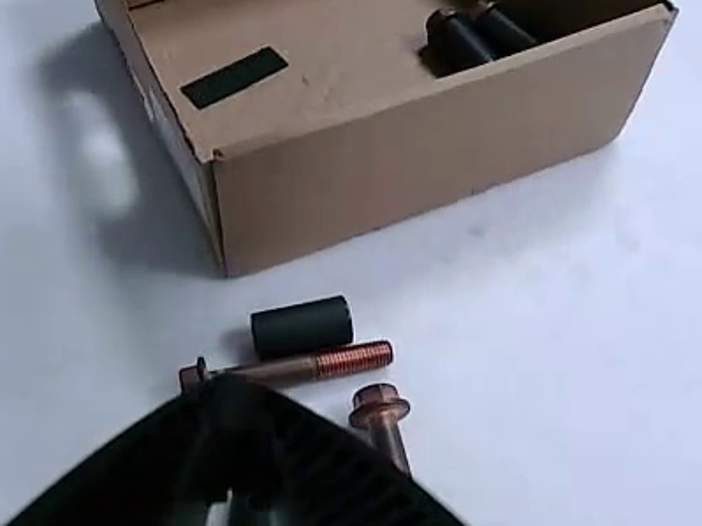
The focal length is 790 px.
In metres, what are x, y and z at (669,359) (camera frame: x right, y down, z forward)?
(0.111, 0.034, 0.289)

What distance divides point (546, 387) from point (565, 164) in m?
0.111

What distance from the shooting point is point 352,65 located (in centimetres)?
37.6

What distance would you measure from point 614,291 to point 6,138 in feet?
0.854

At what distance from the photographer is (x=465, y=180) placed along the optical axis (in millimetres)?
317

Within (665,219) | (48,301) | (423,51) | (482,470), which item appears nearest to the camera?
(482,470)

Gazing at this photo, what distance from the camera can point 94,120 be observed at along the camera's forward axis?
0.351 m

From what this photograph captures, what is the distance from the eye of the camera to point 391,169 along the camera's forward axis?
0.951 feet

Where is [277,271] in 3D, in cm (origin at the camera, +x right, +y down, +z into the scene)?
(-2.8, 0.3, 30.3)

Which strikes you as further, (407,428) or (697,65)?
(697,65)

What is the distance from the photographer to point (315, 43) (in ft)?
1.265

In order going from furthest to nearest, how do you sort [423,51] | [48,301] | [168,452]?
[423,51], [48,301], [168,452]

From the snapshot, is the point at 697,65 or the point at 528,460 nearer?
the point at 528,460

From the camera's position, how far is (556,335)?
0.959 feet

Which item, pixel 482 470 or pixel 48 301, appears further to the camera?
pixel 48 301

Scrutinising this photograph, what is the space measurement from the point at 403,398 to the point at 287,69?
6.94 inches

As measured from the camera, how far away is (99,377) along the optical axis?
10.64 inches

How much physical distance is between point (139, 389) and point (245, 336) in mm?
42

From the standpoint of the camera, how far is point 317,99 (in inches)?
14.19

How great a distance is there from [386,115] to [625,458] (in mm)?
136

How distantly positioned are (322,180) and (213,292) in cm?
6.1

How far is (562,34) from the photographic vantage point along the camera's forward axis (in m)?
0.369

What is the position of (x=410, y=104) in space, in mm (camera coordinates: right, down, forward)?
(20, -53, 268)
